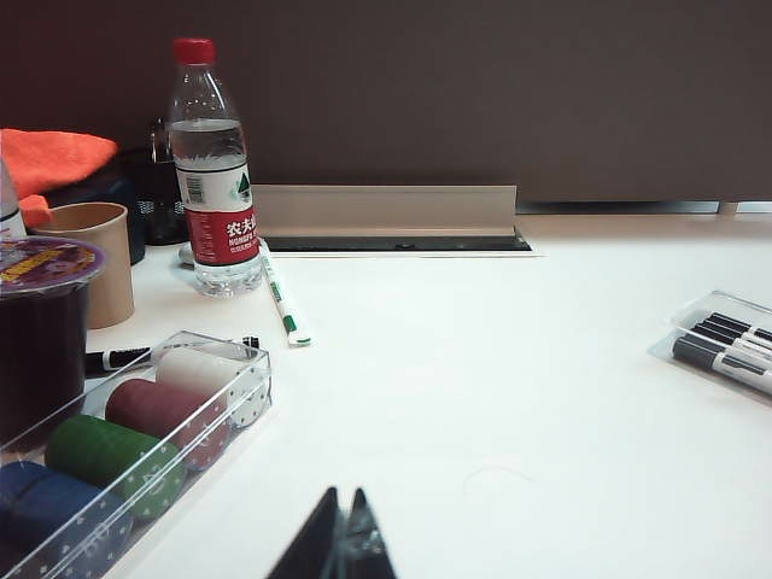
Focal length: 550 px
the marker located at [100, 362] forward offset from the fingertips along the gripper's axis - 26.2 centimetres.
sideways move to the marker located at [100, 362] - Left by 21.0 centimetres.
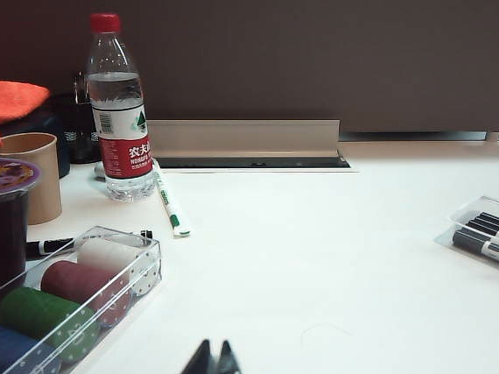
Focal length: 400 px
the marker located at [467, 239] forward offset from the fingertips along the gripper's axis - 29.1 centimetres.
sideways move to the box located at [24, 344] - Left by 14.2 centimetres.
